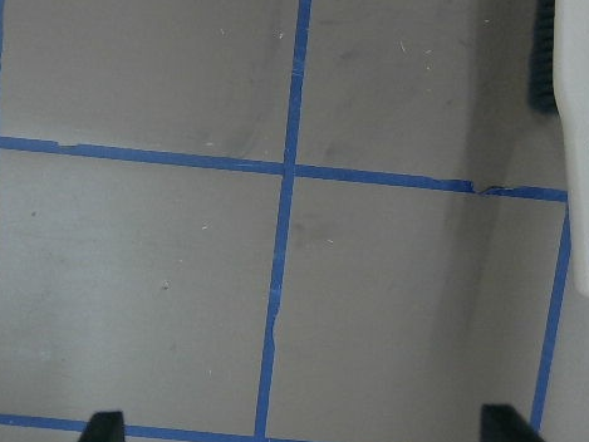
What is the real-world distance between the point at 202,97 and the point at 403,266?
21.9 centimetres

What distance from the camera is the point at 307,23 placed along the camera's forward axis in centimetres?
46.5

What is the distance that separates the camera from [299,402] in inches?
20.07

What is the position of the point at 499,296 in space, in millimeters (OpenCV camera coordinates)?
(173, 64, 509)

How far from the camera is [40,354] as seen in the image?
48.7 cm

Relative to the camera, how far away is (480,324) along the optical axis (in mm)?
512

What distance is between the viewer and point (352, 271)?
0.497m

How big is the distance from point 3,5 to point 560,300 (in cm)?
52.0

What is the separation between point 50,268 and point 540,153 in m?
0.418

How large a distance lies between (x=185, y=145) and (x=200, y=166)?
0.070ft

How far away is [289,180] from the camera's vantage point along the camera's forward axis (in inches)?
18.97

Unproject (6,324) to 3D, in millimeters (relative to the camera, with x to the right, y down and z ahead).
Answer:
(-244, 88, 482)

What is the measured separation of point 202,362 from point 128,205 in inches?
5.85

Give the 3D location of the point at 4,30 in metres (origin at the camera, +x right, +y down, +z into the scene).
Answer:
(-0.231, -0.152, 0.447)

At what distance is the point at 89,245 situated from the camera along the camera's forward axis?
0.477m

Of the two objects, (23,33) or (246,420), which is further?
(246,420)

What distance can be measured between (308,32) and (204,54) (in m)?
0.085

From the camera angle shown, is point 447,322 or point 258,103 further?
point 447,322

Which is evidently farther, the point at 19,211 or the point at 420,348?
the point at 420,348

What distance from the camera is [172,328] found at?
49.2 cm

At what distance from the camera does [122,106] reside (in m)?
0.463
